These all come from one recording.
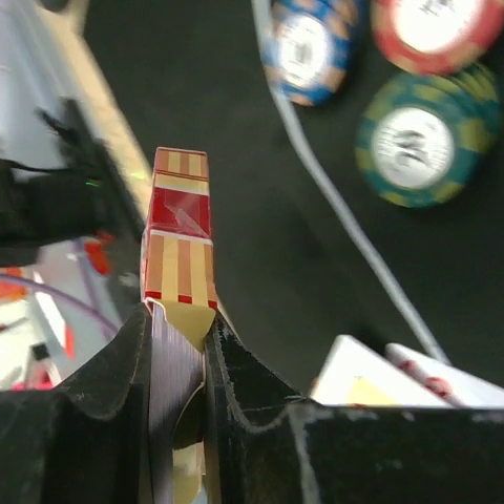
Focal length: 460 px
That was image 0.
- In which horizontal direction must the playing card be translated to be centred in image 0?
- Left
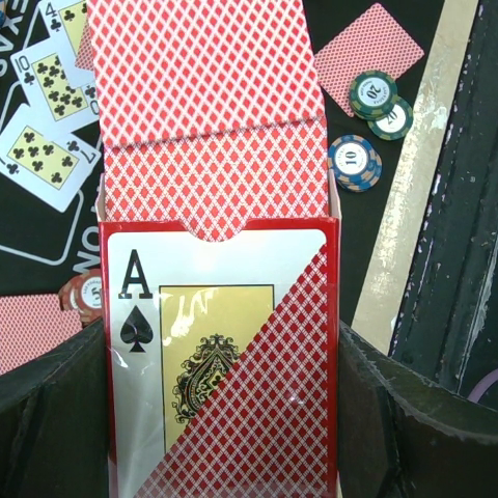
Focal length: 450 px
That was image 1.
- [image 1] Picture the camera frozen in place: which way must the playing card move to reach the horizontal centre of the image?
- Right
